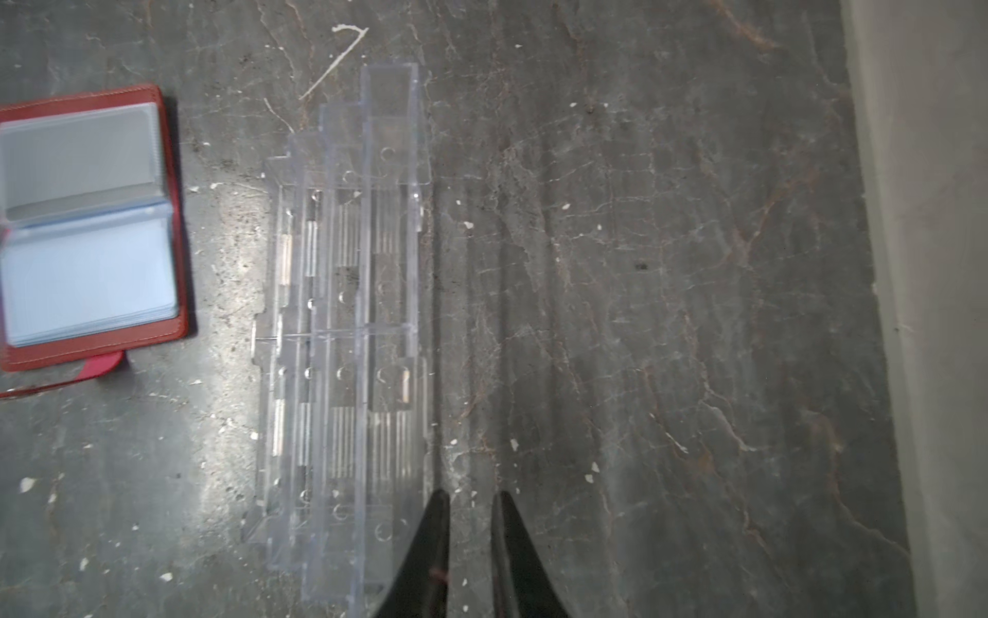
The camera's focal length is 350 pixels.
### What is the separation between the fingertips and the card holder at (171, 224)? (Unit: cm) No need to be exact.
25 cm

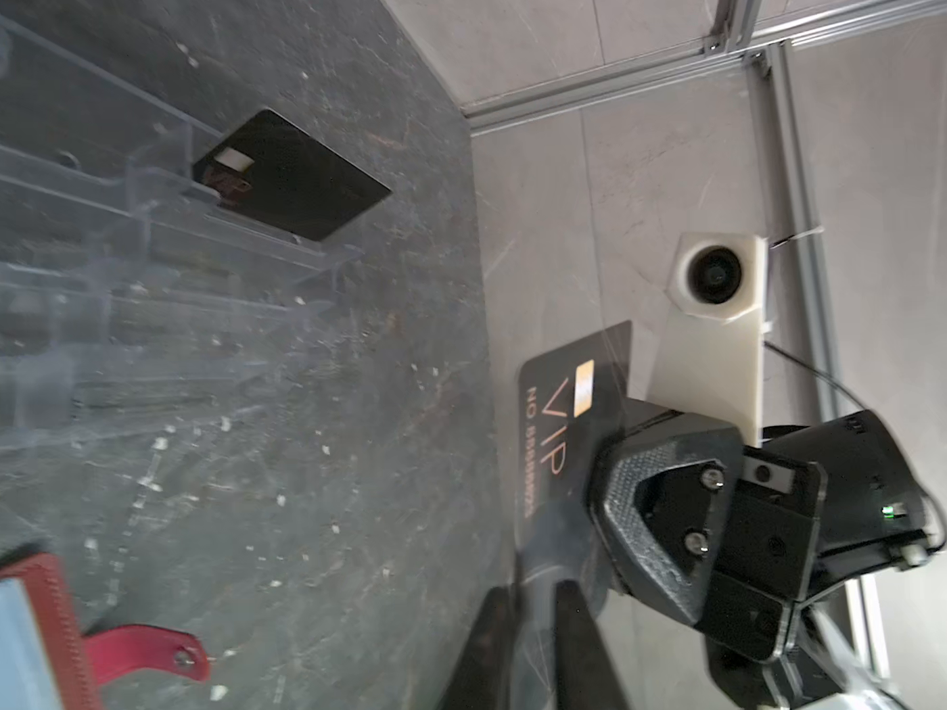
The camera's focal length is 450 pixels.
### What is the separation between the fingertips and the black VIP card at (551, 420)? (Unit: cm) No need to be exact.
4 cm

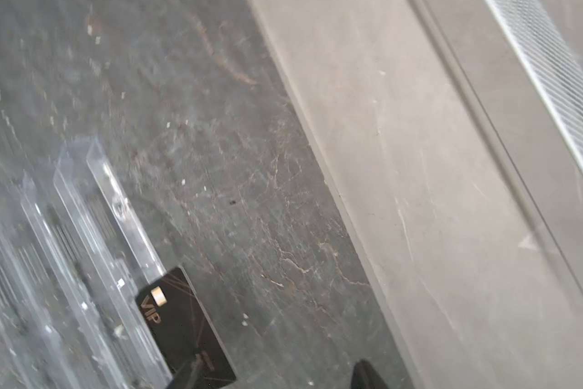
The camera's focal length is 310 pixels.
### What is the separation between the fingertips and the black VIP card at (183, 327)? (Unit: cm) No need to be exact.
15 cm

